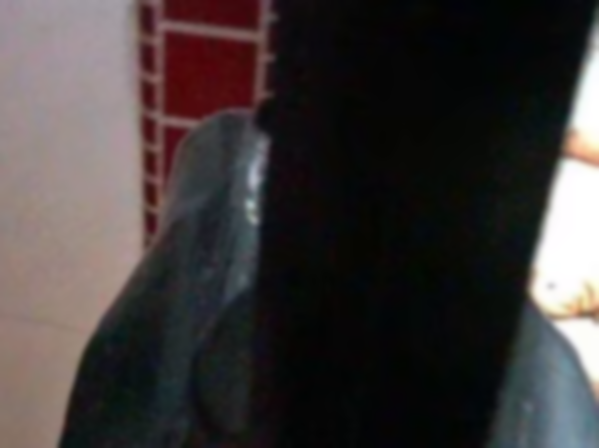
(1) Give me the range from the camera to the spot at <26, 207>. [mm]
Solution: 410
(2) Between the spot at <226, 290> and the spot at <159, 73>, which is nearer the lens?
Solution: spot at <226, 290>
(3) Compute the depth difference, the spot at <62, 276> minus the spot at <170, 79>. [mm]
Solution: 104
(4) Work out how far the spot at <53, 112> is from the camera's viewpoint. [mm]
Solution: 367
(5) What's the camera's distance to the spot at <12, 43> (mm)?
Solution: 347
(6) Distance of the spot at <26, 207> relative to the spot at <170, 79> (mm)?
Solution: 133
